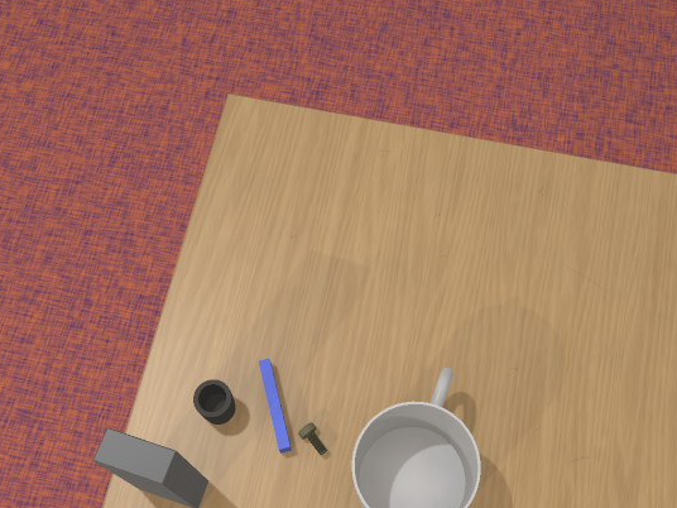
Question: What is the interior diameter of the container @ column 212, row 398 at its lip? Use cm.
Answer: 2 centimeters.

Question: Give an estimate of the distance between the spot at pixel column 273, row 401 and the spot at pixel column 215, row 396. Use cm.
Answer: 5 centimeters.

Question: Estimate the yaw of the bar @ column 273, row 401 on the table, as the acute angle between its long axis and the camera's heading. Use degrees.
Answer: 10°.

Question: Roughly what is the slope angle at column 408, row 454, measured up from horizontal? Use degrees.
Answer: 0°.

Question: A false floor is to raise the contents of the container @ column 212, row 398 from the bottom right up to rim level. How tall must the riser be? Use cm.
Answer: 3 centimeters.

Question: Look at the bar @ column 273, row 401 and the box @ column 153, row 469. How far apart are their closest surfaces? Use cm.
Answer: 6 centimeters.

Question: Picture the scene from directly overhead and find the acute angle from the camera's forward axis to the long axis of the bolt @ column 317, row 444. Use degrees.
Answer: 33°.

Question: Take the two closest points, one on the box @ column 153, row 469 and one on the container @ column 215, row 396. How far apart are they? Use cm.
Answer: 4 centimeters.

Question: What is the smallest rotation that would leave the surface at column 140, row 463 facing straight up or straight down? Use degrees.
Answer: 0°.

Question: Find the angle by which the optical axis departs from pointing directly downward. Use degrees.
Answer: 22°.

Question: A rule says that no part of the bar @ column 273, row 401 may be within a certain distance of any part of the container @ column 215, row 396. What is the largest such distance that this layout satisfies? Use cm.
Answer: 3 centimeters.

